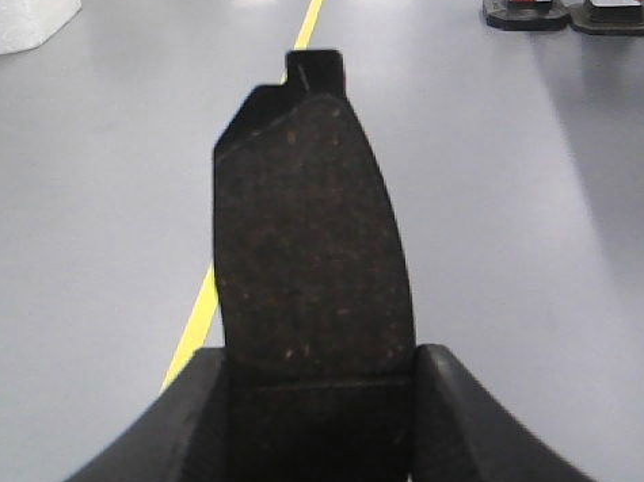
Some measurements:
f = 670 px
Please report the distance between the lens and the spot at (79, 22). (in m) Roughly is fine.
3.35 m
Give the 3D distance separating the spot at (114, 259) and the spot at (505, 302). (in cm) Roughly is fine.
103 cm
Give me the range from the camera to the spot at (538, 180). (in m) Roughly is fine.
2.09 m
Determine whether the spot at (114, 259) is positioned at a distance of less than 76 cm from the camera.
no
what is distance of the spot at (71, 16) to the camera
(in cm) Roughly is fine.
340 cm
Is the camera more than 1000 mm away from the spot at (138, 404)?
yes
